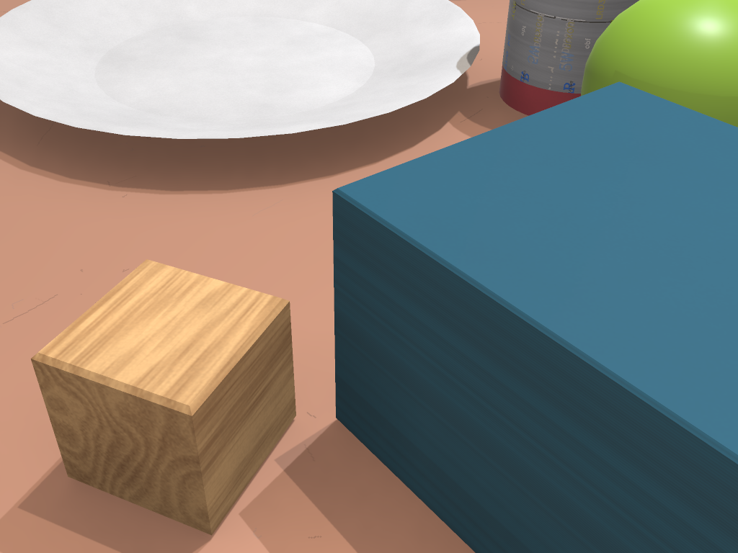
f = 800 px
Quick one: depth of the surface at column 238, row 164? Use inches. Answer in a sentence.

The distance from the camera to the surface at column 238, row 164 comes out to 13 inches.

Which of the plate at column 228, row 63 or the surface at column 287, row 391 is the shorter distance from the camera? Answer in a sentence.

In the depth comparison of the plate at column 228, row 63 and the surface at column 287, row 391, the closer one is the surface at column 287, row 391.

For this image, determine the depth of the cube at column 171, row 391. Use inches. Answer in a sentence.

The camera sees the cube at column 171, row 391 at a depth of 7 inches.

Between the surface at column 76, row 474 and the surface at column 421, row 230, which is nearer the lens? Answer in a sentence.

The surface at column 421, row 230 and the surface at column 76, row 474 differ in depth, and the closer of them is the surface at column 421, row 230.

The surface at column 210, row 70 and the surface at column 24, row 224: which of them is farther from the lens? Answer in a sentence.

Between the surface at column 210, row 70 and the surface at column 24, row 224, the object deeper in the scene is the surface at column 210, row 70.

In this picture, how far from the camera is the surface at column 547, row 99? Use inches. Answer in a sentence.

The depth at the surface at column 547, row 99 is 15 inches.

